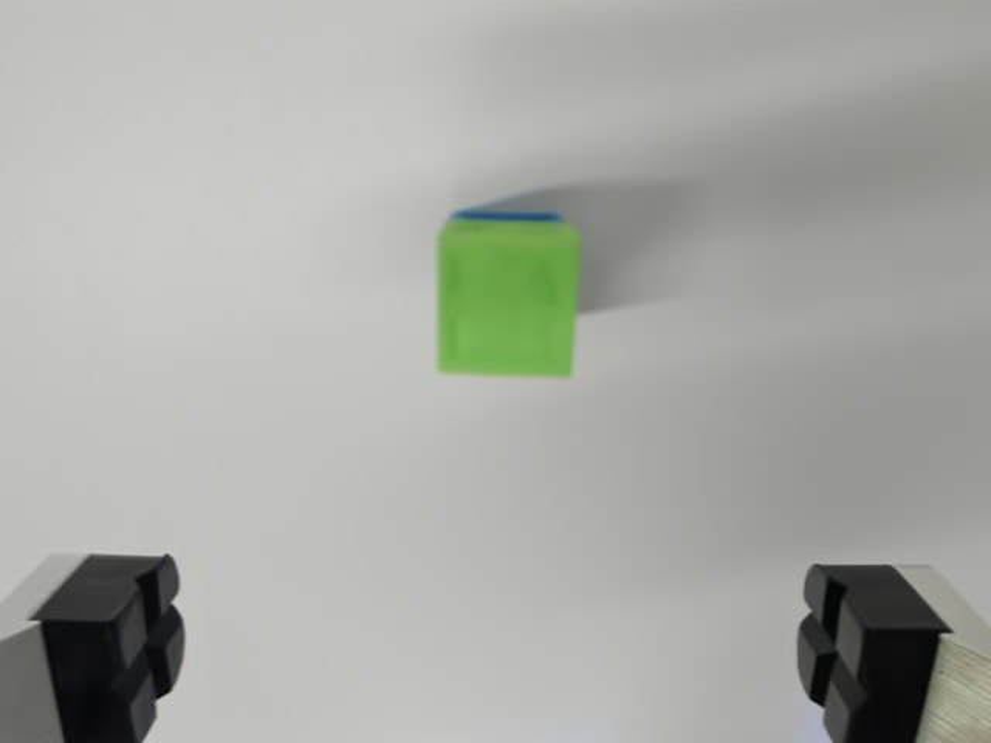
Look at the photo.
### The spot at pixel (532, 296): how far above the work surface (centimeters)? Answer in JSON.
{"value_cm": 10.2}

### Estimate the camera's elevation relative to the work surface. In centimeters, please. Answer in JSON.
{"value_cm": 39.7}

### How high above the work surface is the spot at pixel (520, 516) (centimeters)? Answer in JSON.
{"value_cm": 0.0}

